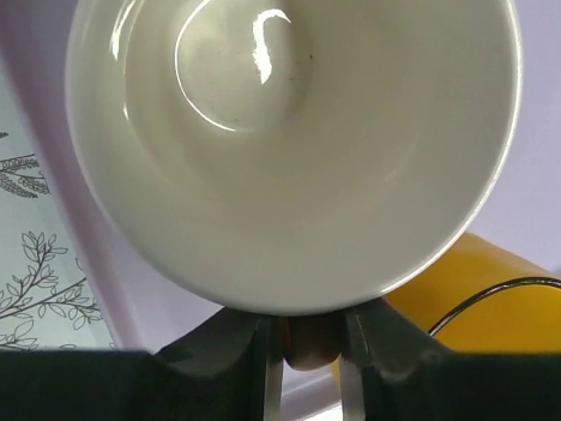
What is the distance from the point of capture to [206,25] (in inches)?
5.08

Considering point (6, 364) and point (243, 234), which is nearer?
point (6, 364)

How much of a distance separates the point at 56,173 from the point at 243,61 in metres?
0.08

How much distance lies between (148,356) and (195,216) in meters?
0.07

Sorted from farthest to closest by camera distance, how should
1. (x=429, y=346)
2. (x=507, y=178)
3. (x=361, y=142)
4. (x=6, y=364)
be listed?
(x=507, y=178) > (x=361, y=142) > (x=429, y=346) > (x=6, y=364)

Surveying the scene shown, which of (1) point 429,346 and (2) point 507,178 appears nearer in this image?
(1) point 429,346

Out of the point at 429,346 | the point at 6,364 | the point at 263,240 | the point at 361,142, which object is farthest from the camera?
the point at 361,142

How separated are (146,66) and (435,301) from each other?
101 mm

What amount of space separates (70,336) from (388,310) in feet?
0.48

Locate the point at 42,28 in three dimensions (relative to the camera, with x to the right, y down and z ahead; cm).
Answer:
(-7.6, -5.9, 15.6)

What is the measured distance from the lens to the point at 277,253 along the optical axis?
104 millimetres

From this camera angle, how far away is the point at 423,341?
0.263ft

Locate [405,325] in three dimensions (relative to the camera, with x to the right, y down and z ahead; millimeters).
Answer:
(24, 22, 89)

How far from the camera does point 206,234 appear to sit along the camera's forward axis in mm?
104

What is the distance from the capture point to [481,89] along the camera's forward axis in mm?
103

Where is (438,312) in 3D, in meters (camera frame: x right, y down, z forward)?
(0.046, 0.030, 0.133)

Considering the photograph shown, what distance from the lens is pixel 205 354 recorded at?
0.08 meters

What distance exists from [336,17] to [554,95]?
0.15 m

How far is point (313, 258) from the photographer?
0.10 m

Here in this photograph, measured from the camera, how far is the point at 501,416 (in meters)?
0.03

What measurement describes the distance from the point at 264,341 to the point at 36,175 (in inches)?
4.96

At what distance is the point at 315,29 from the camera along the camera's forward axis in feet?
0.46

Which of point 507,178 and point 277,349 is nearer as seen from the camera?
point 277,349
